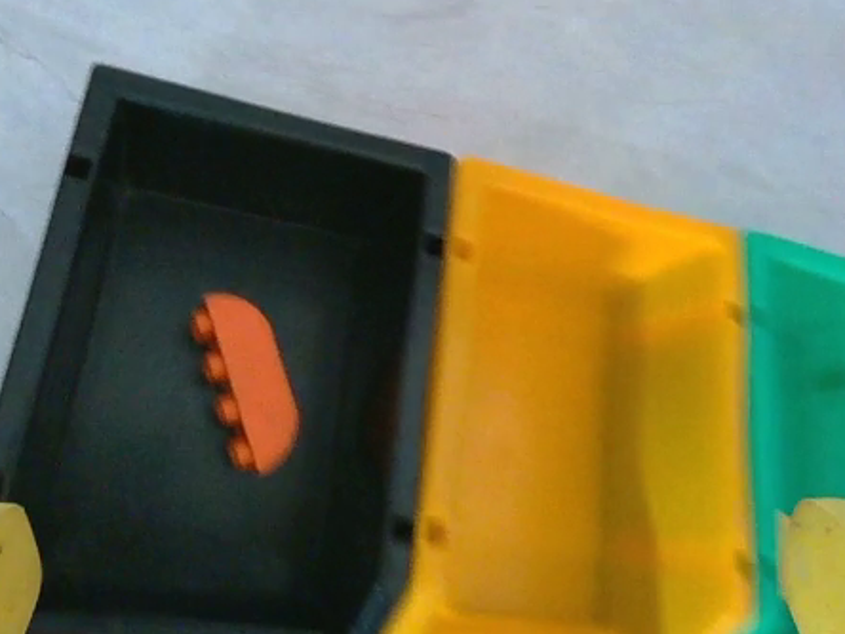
A puck slides from the black bin at (195, 570) horizontally toward the right border of the image. Will it go over the image's central vertical line?
yes
As a diptych made by cutting this image in two, which panel shows the part of the black bin at (195, 570), left or right?
left
Which side of the yellow-orange bin at (585, 543) would you tap to send it away from the middle of the picture, right or left?
left
If the wrist turned the camera away from the yellow-orange bin at (585, 543), would it be turning right or left?
left
